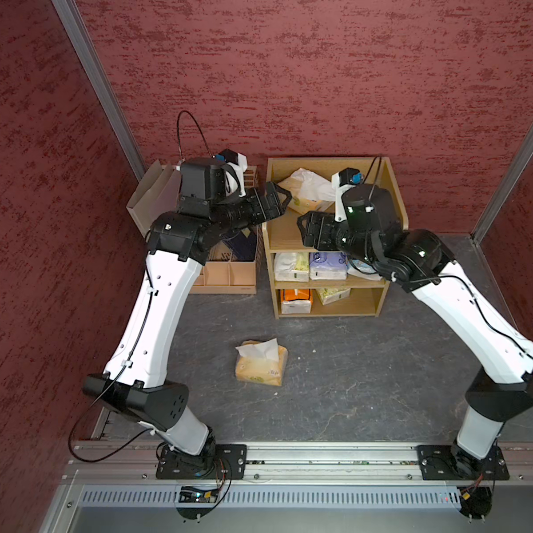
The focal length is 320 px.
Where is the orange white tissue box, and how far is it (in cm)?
(295, 301), 94.5 cm
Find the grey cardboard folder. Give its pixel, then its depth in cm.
(136, 207), 86.9 cm
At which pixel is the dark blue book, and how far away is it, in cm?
(242, 249), 106.4 cm
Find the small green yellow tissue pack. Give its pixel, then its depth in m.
(337, 294), 0.989 m
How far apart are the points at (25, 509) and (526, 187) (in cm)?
148.8
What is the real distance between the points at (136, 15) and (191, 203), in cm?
57.5
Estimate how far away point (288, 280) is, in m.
0.87
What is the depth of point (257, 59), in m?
0.80
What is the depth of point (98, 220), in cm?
85.5
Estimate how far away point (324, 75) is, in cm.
82.7
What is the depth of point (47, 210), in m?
0.69
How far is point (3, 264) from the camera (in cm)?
58.8
